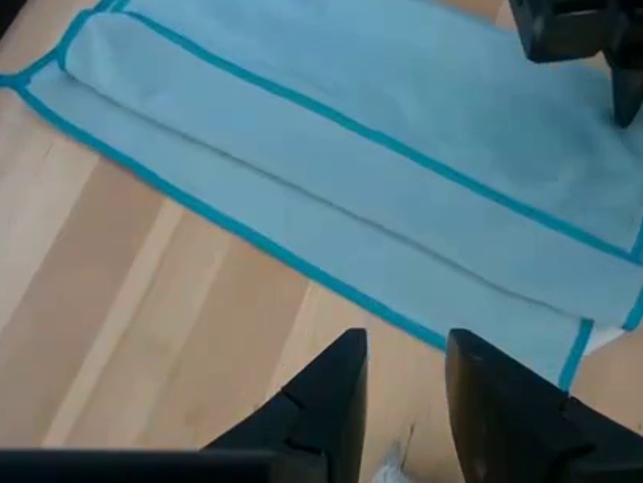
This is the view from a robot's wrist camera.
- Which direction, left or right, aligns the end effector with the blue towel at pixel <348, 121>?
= left
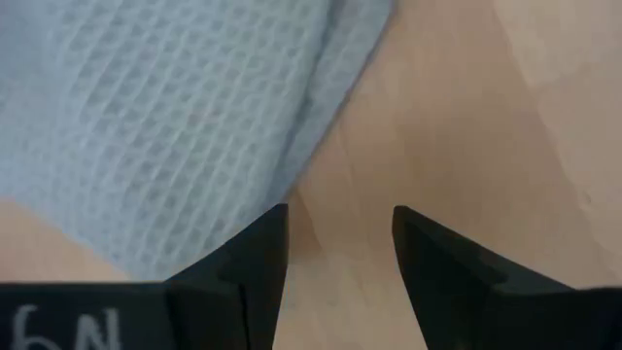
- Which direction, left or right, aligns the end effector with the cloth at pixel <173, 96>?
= left
